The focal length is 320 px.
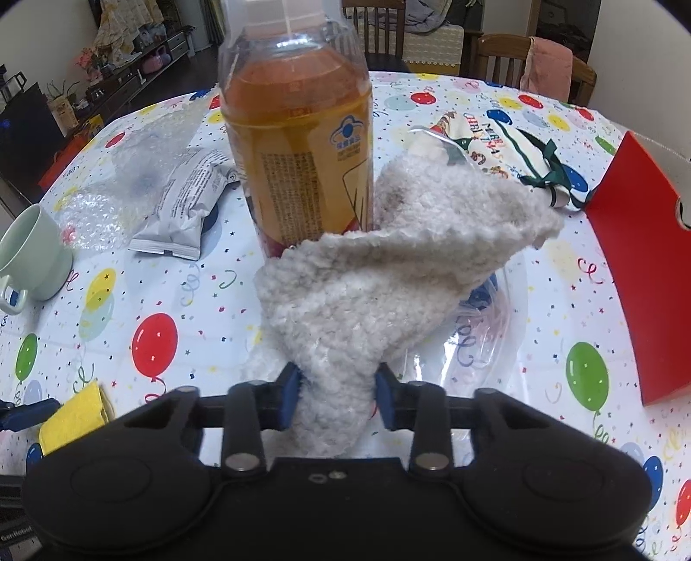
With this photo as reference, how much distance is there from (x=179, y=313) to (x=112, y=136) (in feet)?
1.462

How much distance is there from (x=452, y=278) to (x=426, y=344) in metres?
0.060

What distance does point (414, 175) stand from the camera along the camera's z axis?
16.1cm

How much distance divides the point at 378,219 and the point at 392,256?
0.039 metres

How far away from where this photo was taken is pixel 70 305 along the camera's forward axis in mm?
229

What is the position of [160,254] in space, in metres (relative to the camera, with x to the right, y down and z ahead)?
(-0.155, -0.035, 0.248)

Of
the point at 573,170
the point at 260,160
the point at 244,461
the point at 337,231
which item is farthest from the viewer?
the point at 573,170

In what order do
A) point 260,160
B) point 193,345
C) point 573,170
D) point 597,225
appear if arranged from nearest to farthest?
1. point 260,160
2. point 193,345
3. point 597,225
4. point 573,170

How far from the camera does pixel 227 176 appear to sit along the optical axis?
266 millimetres

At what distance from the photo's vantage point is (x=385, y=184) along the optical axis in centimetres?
17.0

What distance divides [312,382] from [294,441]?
31 millimetres

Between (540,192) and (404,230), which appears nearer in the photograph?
(404,230)

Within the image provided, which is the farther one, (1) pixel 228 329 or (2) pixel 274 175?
(1) pixel 228 329

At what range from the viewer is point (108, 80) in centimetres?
179.6

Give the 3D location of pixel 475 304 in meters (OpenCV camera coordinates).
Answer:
(0.092, 0.007, 0.204)

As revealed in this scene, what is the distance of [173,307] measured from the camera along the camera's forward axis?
0.219 meters

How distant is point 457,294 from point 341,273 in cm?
5.8

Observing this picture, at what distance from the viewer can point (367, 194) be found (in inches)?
5.71

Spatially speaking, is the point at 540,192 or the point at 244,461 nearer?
the point at 244,461

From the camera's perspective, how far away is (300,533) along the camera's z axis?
43 millimetres

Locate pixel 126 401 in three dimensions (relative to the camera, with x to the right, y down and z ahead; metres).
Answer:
(-0.149, 0.075, 0.181)

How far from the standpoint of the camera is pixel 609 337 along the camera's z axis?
181mm

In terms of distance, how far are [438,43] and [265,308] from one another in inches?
70.46
